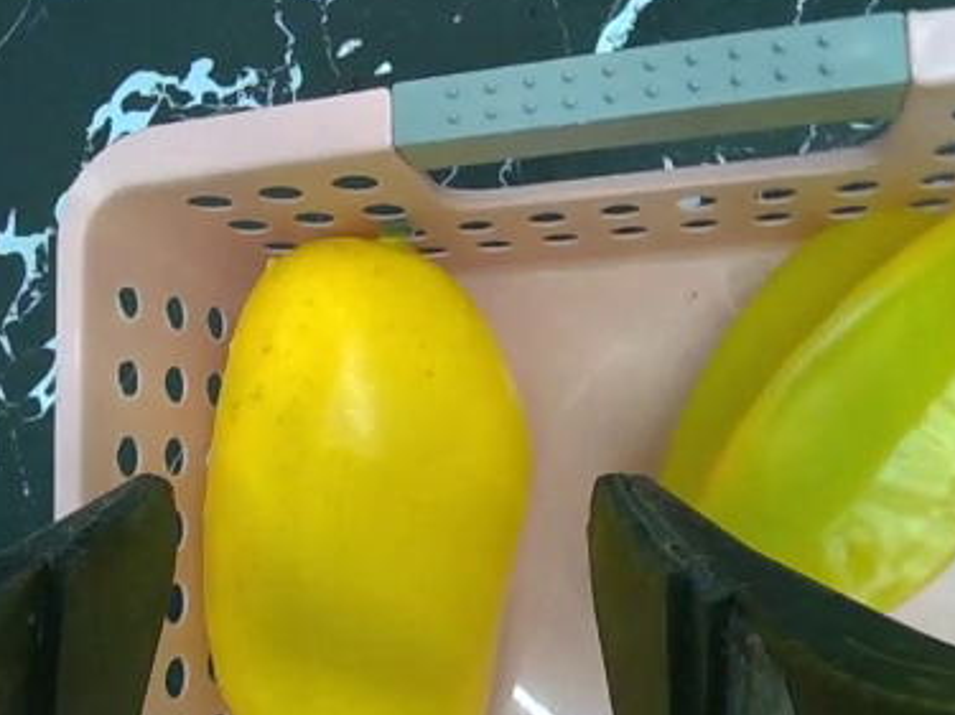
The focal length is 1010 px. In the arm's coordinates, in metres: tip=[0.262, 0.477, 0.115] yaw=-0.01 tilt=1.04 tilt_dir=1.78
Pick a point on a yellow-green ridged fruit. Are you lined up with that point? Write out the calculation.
Yellow-green ridged fruit: at (892, 408)
Spot straight below the gripper: (458, 492)
Offset right in the picture ≈ 0.076 m
Offset up in the picture ≈ 0.014 m
Picture right, in the arm's axes = (cos(yaw), sin(yaw)) = (cos(-0.01), sin(-0.01)) = (1.000, -0.010)
Picture up, in the arm's axes = (-sin(yaw), cos(yaw)) = (0.010, 1.000)
Move = offset right × picture right + offset up × picture up = 0.076 × (1.000, -0.010) + 0.014 × (0.010, 1.000) = (0.076, 0.013) m
Goal = tip + move = (0.262, 0.477) + (0.076, 0.013) = (0.338, 0.490) m
Length of the move = √(0.076² + 0.013²) = 0.077 m
Lined up (within 0.02 m)? 0.077 ≥ 0.02, so no
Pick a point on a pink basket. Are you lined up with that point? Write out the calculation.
Pink basket: at (156, 398)
Spot straight below the gripper: (458, 492)
Offset right in the picture ≈ -0.060 m
Offset up in the picture ≈ 0.018 m
Picture right, in the arm's axes = (cos(yaw), sin(yaw)) = (cos(-0.01), sin(-0.01)) = (1.000, -0.010)
Picture up, in the arm's axes = (-sin(yaw), cos(yaw)) = (0.010, 1.000)
Move = offset right × picture right + offset up × picture up = -0.060 × (1.000, -0.010) + 0.018 × (0.010, 1.000) = (-0.060, 0.019) m
Goal = tip + move = (0.262, 0.477) + (-0.060, 0.019) = (0.202, 0.496) m
Length of the move = √((-0.060)² + 0.019²) = 0.063 m
Lined up (within 0.02 m)? 0.063 ≥ 0.02, so no
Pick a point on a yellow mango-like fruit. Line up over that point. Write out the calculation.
Yellow mango-like fruit: at (365, 510)
Spot straight below the gripper: (458, 492)
Offset right in the picture ≈ -0.015 m
Offset up in the picture ≈ -0.003 m
Picture right, in the arm's axes = (cos(yaw), sin(yaw)) = (cos(-0.01), sin(-0.01)) = (1.000, -0.010)
Picture up, in the arm's axes = (-sin(yaw), cos(yaw)) = (0.010, 1.000)
Move = offset right × picture right + offset up × picture up = -0.015 × (1.000, -0.010) + (-0.003) × (0.010, 1.000) = (-0.015, -0.003) m
Goal = tip + move = (0.262, 0.477) + (-0.015, -0.003) = (0.247, 0.474) m
Length of the move = √((-0.015)² + (-0.003)²) = 0.015 m
Lined up already (within 0.02 m)? 0.015 < 0.02, so yes
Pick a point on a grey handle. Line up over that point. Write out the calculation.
Grey handle: at (655, 92)
Spot straight below the gripper: (458, 492)
Offset right in the picture ≈ 0.041 m
Offset up in the picture ≈ 0.059 m
Picture right, in the arm's axes = (cos(yaw), sin(yaw)) = (cos(-0.01), sin(-0.01)) = (1.000, -0.010)
Picture up, in the arm's axes = (-sin(yaw), cos(yaw)) = (0.010, 1.000)
Move = offset right × picture right + offset up × picture up = 0.041 × (1.000, -0.010) + 0.059 × (0.010, 1.000) = (0.042, 0.059) m
Goal = tip + move = (0.262, 0.477) + (0.042, 0.059) = (0.304, 0.536) m
Length of the move = √(0.042² + 0.059²) = 0.072 m
Lined up already (within 0.02 m)? 0.072 ≥ 0.02, so no
